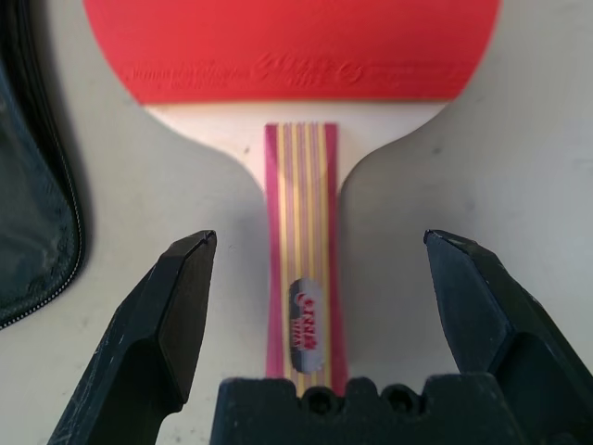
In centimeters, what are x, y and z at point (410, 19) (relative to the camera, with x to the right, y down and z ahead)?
(3.9, -6.6, 11.7)

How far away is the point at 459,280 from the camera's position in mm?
100

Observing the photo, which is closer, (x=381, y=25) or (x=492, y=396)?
(x=492, y=396)

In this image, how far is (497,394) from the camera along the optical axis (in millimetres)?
60

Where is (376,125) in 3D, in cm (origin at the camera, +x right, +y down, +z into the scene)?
(2.9, -3.3, 12.6)

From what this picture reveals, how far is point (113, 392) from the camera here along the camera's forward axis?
0.206 ft

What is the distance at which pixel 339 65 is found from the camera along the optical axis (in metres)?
0.12

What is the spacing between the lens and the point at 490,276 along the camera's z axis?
0.09 metres

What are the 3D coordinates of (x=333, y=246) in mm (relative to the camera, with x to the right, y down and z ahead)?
(14, 8, 126)

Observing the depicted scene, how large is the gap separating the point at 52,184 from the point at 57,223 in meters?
0.01

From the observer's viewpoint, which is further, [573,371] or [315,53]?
[315,53]

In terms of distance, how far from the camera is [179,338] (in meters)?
0.08

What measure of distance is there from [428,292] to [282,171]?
7.3 cm

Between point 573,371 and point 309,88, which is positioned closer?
point 573,371

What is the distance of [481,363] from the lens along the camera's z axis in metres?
0.09

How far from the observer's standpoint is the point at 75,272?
141 mm

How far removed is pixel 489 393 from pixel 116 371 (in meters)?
0.07

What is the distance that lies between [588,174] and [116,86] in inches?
7.16

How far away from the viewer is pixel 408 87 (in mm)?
123

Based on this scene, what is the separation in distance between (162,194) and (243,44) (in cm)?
6.2
